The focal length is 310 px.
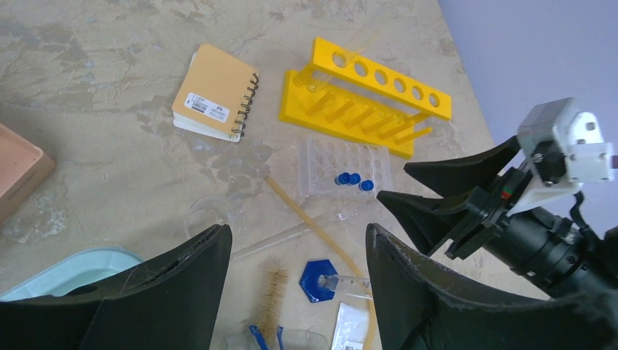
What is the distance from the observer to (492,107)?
652 mm

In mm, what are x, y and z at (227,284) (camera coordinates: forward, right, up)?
(356, -99, -122)

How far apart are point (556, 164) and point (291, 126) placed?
31.2 cm

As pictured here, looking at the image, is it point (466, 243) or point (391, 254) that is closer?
point (391, 254)

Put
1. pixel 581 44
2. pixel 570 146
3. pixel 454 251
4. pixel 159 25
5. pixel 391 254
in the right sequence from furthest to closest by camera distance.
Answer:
1. pixel 581 44
2. pixel 159 25
3. pixel 454 251
4. pixel 570 146
5. pixel 391 254

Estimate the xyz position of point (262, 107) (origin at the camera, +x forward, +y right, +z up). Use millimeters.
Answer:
(424, -69, 95)

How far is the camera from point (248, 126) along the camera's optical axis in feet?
1.343

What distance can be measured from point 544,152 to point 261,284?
0.310 m

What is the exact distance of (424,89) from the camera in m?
0.445

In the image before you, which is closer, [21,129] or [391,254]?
[391,254]

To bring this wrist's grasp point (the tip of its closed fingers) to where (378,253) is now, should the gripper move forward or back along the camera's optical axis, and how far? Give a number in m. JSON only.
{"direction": "back", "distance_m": 0.029}

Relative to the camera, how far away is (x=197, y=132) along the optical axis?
377 millimetres

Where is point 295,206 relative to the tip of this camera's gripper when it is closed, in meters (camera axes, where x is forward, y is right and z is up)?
(0.265, -0.016, -0.013)

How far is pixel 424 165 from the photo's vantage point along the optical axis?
0.334 m

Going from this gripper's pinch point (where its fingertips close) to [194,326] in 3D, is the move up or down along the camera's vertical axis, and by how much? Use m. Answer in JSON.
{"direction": "down", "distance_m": 0.024}

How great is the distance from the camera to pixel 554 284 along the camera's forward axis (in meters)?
0.239

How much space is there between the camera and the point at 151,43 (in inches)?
14.75

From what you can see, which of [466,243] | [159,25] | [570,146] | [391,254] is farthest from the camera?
[159,25]

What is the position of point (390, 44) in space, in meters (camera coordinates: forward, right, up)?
(0.569, 0.141, 0.244)

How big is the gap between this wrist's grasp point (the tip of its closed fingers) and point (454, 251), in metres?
0.199

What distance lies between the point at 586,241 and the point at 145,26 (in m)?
0.491

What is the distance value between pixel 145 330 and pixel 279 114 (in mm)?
381

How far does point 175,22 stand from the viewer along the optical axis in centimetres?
39.4

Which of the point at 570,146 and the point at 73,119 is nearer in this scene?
the point at 570,146

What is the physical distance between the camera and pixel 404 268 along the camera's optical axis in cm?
9.0

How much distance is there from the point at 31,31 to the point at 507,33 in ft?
2.389

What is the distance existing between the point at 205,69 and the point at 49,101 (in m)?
0.162
